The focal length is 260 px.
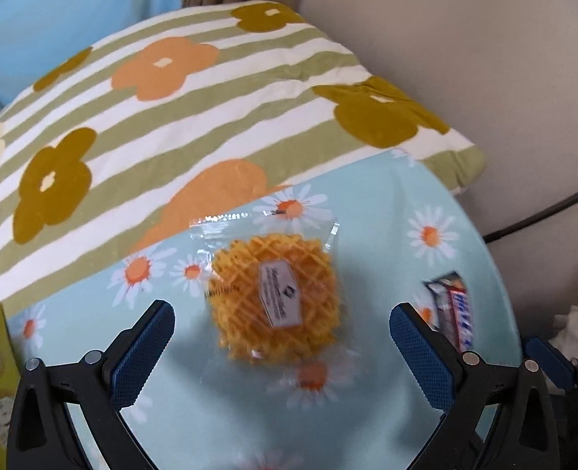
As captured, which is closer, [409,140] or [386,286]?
[386,286]

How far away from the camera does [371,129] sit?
40.0 cm

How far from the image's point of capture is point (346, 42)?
2.353 feet

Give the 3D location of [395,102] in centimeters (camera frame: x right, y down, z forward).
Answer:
(21.7, -26.9, 43.6)

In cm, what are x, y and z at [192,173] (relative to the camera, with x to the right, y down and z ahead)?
(-15.7, -10.1, 38.7)

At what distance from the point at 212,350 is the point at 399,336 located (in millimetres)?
120

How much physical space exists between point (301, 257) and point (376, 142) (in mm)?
319

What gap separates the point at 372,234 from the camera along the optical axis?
196mm

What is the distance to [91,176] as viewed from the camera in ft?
1.241

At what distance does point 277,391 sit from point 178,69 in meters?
0.666

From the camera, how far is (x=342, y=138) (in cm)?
38.9

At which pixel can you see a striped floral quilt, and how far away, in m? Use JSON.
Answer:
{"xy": [184, 102], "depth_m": 0.455}

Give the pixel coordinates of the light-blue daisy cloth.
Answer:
[325, 454]

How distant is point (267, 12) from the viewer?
0.604m

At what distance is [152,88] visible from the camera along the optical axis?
0.457 m

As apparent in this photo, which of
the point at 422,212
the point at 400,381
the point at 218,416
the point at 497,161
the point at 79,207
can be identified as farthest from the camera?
the point at 497,161

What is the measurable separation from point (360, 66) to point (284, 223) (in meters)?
0.583

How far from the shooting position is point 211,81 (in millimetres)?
481

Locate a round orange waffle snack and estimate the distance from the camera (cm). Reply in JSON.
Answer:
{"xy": [277, 301], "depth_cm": 14.4}

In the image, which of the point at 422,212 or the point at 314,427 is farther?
the point at 422,212
